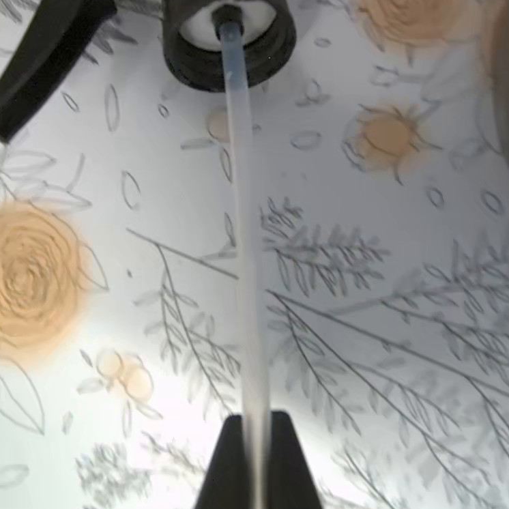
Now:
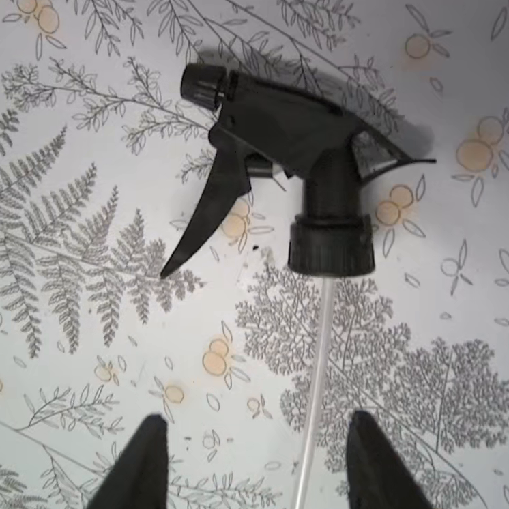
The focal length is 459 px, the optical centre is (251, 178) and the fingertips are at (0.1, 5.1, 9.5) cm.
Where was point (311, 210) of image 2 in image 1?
out of view
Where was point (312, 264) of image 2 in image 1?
out of view
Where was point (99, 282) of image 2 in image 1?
out of view
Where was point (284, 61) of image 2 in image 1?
[463, 408]
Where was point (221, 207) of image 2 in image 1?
out of view
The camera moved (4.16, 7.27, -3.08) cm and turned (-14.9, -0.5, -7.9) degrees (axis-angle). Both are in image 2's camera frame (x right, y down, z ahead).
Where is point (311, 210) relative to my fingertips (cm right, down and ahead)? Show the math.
Match in image 1: out of view, so can't triangulate
Estimated depth ≈ 16.3 cm
Right of the camera = (x - centre x) * depth / focal length = (311 - 251) * 16.3 / 459 = 2.1 cm
Down from the camera = (y - centre y) * depth / focal length = (210 - 178) * 16.3 / 459 = 1.1 cm
Offset = (right, down, depth) - fingertips = (2.1, 1.1, 16.3) - (0.1, 5.1, 9.5) = (2.0, -4.0, 6.8) cm
Is that point where the fingertips would close? no
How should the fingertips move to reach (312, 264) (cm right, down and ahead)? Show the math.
Match in image 1: out of view, so can't triangulate
Estimated depth ≈ 16.0 cm
Right of the camera ≈ 2.1 cm
Down from the camera ≈ 2.8 cm
Offset = (right, down, depth) - fingertips = (2.1, 2.8, 16.0) - (0.1, 5.1, 9.5) = (2.0, -2.3, 6.5) cm
Is that point where the fingertips would close? no
